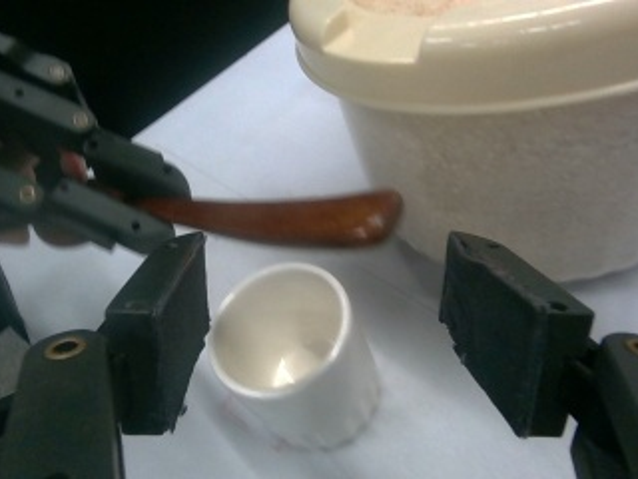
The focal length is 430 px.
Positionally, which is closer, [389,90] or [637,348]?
[637,348]

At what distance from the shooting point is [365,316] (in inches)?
9.86

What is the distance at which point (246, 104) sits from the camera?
1.528 feet

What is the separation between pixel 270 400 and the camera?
159 millimetres

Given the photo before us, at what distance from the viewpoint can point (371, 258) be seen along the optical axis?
0.28 m

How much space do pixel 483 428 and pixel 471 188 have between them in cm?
10.6

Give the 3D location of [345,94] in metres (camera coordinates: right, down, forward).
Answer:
(0.010, -0.054, 0.161)

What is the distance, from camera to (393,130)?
173 millimetres

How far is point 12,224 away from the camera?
0.14 metres

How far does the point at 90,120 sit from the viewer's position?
5.93 inches

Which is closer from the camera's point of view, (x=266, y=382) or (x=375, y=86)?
(x=375, y=86)

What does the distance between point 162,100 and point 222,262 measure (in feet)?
3.35

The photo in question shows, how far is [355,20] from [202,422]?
0.694 ft

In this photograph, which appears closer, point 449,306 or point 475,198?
point 449,306

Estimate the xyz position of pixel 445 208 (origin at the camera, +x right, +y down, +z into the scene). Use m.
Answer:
(0.054, -0.013, 0.191)

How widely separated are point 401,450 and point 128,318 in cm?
16.9

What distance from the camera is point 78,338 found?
0.07 m
